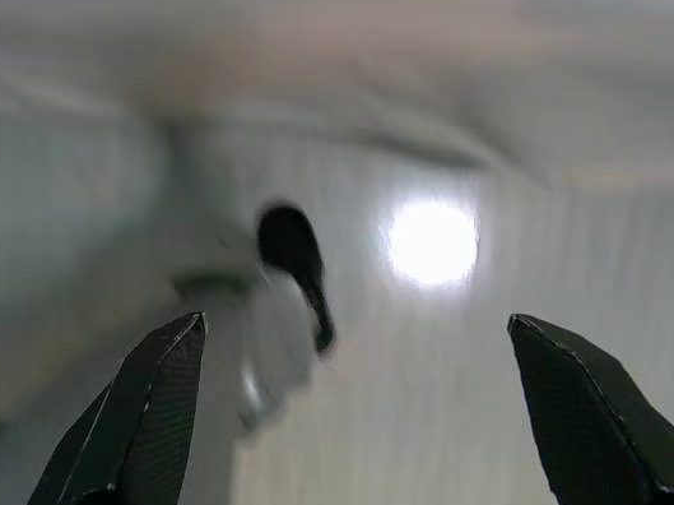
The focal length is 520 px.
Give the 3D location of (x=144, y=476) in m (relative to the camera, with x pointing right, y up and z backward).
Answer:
(-0.028, -0.033, -0.074)

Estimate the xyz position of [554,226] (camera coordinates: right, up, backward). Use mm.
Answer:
(259, 31, -625)

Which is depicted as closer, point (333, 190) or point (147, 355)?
point (147, 355)

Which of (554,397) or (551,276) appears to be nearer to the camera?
(554,397)

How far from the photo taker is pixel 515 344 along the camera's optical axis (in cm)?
11.4

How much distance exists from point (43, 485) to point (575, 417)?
3.21 inches

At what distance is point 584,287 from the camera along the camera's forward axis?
0.64 m

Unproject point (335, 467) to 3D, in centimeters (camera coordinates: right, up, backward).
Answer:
(-0.2, -28.0, -66.7)

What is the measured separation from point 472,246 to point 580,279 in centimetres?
14.0

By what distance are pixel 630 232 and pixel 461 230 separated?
0.20 metres

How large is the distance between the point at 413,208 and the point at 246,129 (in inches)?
8.40

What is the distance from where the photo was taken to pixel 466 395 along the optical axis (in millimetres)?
659

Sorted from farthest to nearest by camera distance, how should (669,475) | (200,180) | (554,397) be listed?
(200,180), (554,397), (669,475)

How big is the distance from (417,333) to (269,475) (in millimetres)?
265

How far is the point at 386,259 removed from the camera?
620 mm

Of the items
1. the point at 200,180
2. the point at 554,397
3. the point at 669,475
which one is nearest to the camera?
the point at 669,475

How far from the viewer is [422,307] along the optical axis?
637 mm

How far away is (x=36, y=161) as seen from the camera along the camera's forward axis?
577 millimetres

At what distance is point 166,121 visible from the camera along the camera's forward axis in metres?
0.56

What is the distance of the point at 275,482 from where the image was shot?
659mm

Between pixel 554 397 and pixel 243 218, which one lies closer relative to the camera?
pixel 554 397

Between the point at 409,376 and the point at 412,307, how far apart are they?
91mm

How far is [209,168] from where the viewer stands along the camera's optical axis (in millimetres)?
583
